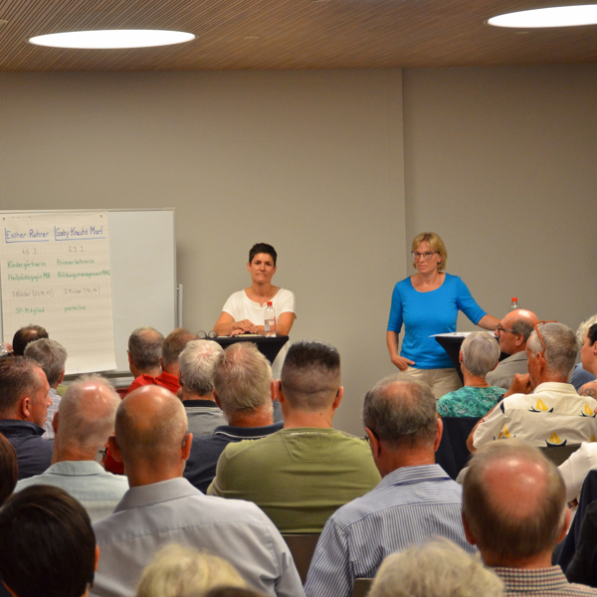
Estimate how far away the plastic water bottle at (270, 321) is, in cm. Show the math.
Opposite edges: (269, 301), (270, 337)
Real size ~ 25.5 cm
Size in pixels = sqrt((270 - 269)**2 + (337 - 301)**2) = 36 px
Focal length ~ 940 px
Distance from the camera = focal length * real size / size in pixels = 940 * 25.5 / 36 = 665.8 cm
